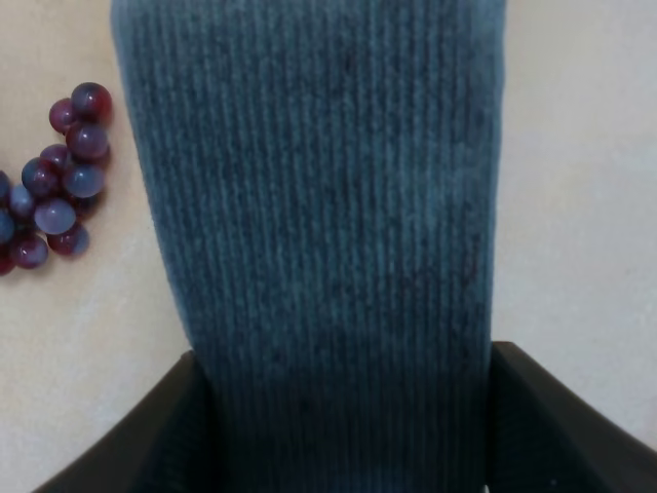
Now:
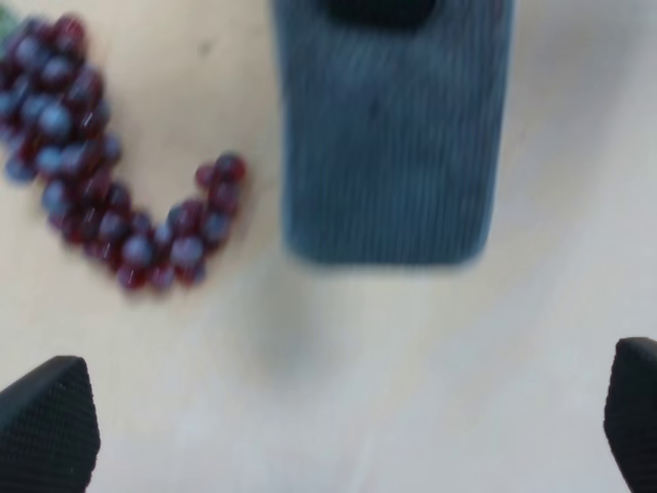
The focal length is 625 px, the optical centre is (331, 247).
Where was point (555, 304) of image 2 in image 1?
[501, 224]
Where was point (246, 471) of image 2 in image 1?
hidden
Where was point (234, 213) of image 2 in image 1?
[107, 161]
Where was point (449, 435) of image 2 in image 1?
hidden
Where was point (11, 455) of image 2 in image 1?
on the gripper
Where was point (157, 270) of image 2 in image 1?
[22, 247]
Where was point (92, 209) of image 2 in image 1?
out of view
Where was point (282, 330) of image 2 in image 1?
hidden
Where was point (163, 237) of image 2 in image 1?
[21, 205]
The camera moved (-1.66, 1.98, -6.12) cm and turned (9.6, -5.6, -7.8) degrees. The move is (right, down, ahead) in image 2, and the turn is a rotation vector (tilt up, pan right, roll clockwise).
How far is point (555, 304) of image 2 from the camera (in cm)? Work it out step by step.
In image 1: (501, 224)
Lens distortion: small
Corrected for the turn = (501, 224) rotated by (-9.6, 5.6, 7.8) degrees = (565, 359)
Shift in y = 359 − 304 = 55 px
Pixels from centre = 359 − 247 = 112 px
Depth = (focal length × move down − pixels from centre × move ahead) ÷ shift = (625 × 1.98 − 112 × (-6.12)) ÷ 55 = (1237.5 − (-685.44)) ÷ 55 = 1922.94 ÷ 55 = 35.0 cm
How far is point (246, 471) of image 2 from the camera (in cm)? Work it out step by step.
In image 1: hidden, so can't triangulate
Depth by eye ≈ 40.5 cm
